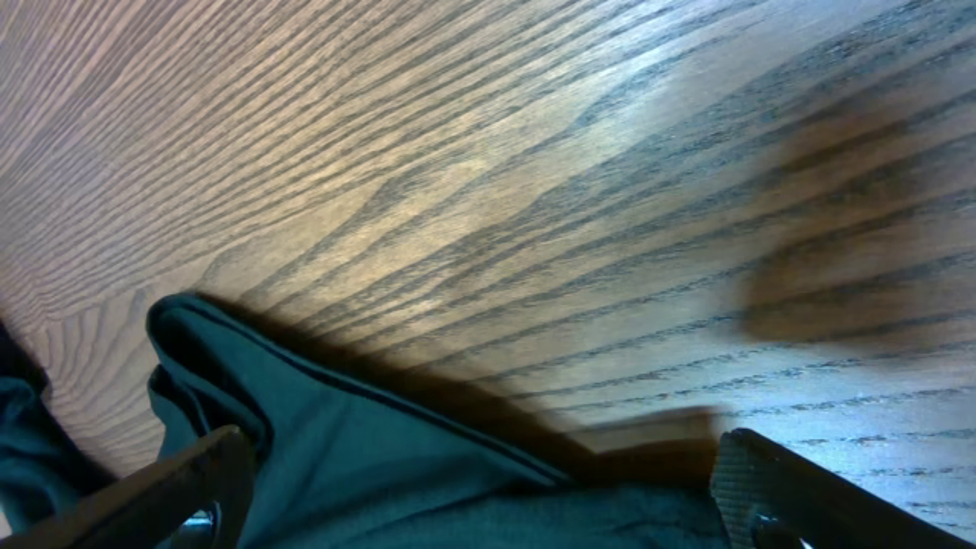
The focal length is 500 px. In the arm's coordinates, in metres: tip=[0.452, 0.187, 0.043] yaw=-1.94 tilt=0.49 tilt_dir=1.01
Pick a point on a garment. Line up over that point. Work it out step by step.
Garment: at (382, 478)
Going straight down, the gripper lands at: (568, 344)
Gap right in the image ≈ -0.068 m
Gap up in the image ≈ -0.071 m
Image right, in the arm's axes = (cos(yaw), sin(yaw)) = (cos(-1.94), sin(-1.94)) = (-0.361, -0.933)
Image up, in the arm's axes = (-sin(yaw), cos(yaw)) = (0.933, -0.361)
Move = gap right × image right + gap up × image up = -0.068 × (-0.361, -0.933) + (-0.071) × (0.933, -0.361) = (-0.042, 0.089) m
Target = tip + move = (0.452, 0.187) + (-0.042, 0.089) = (0.410, 0.276) m
Distance to move = √((-0.042)² + 0.089²) = 0.098 m
Lined up already (within 0.02 m)? 0.098 ≥ 0.02, so no
